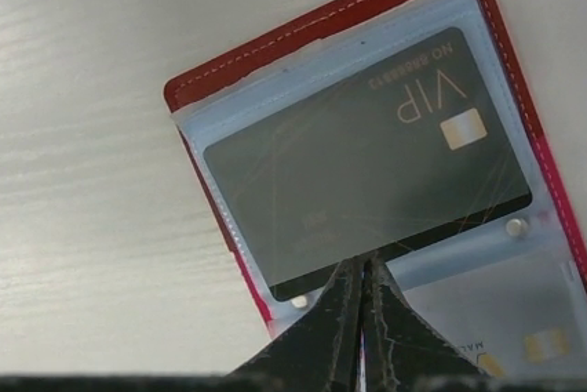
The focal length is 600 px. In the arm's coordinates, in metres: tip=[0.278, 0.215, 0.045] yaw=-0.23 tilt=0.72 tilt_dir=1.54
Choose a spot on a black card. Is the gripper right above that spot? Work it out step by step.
Black card: at (376, 166)
Where the gripper would land: (379, 239)
Error right in the image ≈ -0.001 m
Error up in the image ≈ 0.022 m
Image right, in the arm's axes = (cos(yaw), sin(yaw)) = (cos(-0.23), sin(-0.23)) = (0.974, -0.228)
Image up, in the arm's axes = (-sin(yaw), cos(yaw)) = (0.228, 0.974)
Move = error right × image right + error up × image up = -0.001 × (0.974, -0.228) + 0.022 × (0.228, 0.974) = (0.004, 0.022) m
New position = tip + move = (0.278, 0.215) + (0.004, 0.022) = (0.282, 0.237) m
Length of the move = √(0.004² + 0.022²) = 0.022 m
Lined up (within 0.02 m)? 0.022 ≥ 0.02, so no
